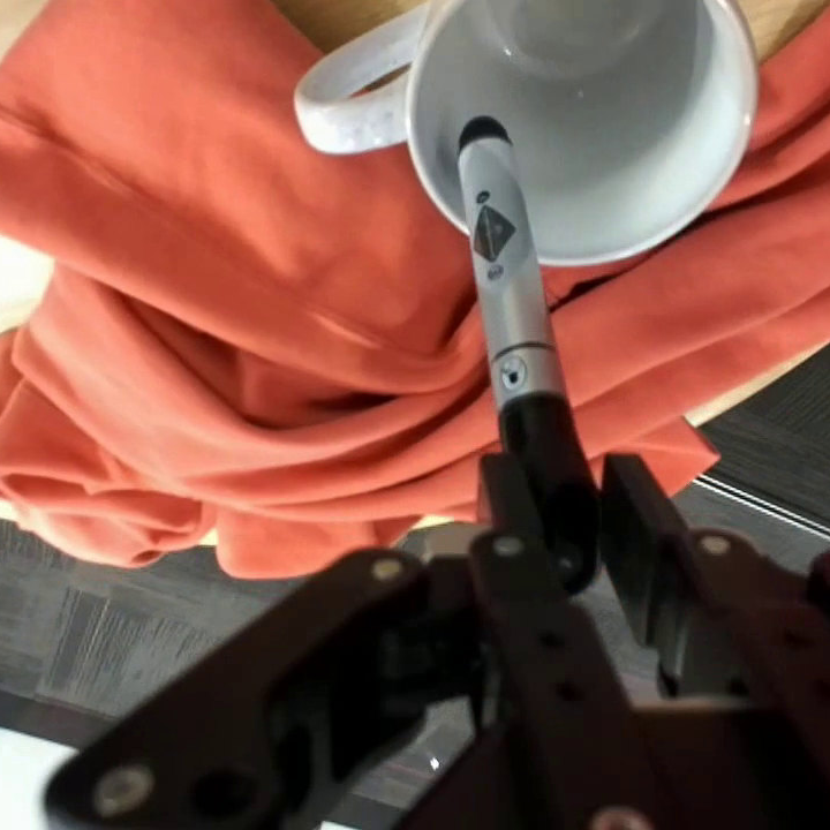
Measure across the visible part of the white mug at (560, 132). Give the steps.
True span ≈ 12.3 cm
Endpoints: (303, 132), (749, 132)
Apparent span = 749 − 303 = 446 px
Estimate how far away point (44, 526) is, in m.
0.52
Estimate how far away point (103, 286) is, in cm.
35.1
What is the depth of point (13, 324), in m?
0.46
